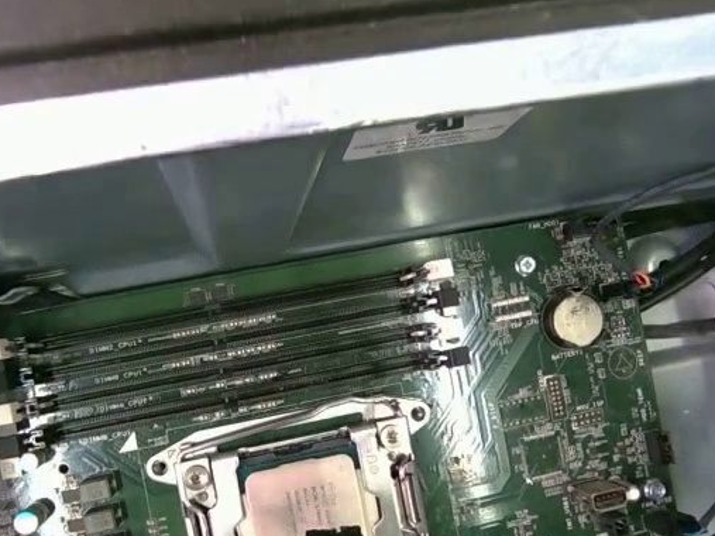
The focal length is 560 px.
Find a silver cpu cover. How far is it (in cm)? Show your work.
Position in the image: (254, 497)
Endpoints: (188, 528), (419, 486)
Size in the image = √((419 − 188)² + (528 − 486)²) = 235 px
True size ≈ 8.2 cm
Distance = focal length × true size ÷ size in the image = 560 × 8.2 ÷ 235 = 19.5 cm
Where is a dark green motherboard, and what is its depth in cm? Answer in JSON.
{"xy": [536, 385], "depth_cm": 21.1}
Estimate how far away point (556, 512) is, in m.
0.21
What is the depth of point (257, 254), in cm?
17.8
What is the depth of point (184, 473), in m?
0.19
